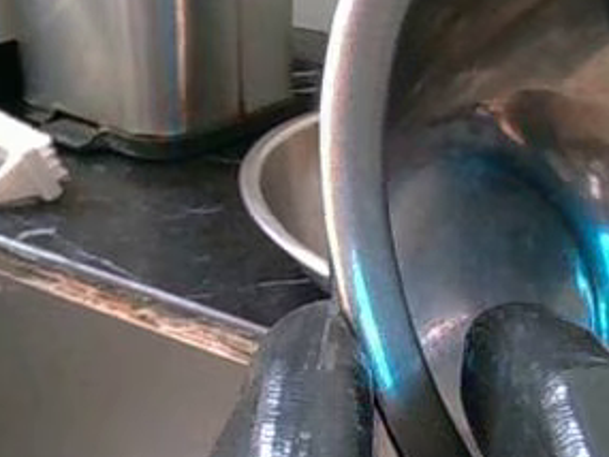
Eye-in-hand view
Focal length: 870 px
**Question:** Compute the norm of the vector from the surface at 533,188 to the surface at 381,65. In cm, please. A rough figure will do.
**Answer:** 8 centimeters.

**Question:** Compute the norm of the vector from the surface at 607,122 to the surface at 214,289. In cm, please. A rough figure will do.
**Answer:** 16 centimeters.

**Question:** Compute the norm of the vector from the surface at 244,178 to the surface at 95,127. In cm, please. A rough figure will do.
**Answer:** 12 centimeters.

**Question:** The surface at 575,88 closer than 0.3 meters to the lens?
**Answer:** Yep.

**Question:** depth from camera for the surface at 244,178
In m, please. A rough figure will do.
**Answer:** 0.31 meters.

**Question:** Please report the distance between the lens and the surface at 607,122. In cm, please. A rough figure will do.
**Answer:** 17 centimeters.

